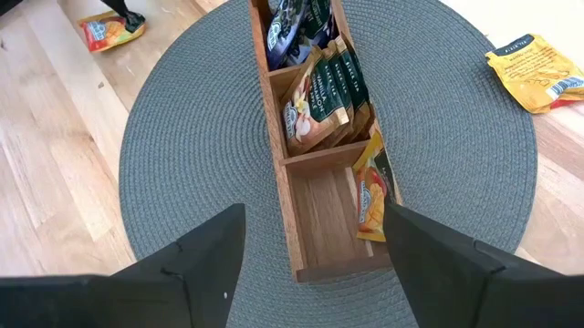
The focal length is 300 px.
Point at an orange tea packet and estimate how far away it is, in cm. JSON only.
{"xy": [371, 168], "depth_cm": 19.7}
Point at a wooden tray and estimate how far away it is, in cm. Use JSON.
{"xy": [329, 254], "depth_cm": 22.7}
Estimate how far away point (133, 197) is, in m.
0.282
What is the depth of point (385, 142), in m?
0.257
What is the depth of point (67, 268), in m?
0.272
